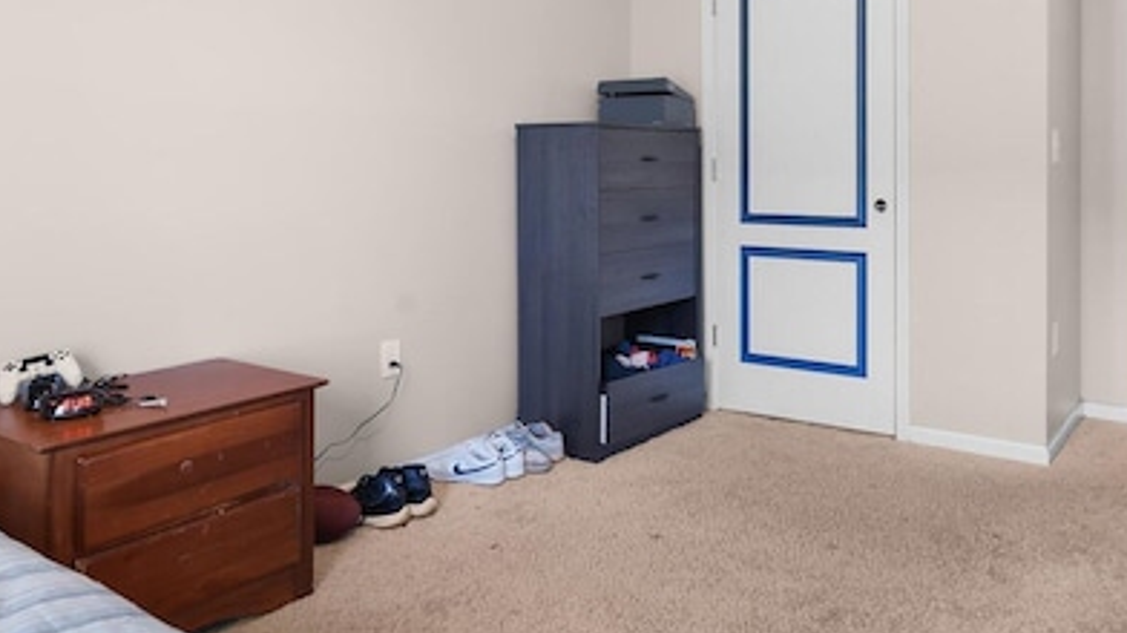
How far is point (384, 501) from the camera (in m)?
2.957
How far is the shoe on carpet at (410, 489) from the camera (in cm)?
308.2
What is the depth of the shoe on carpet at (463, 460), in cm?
338.0
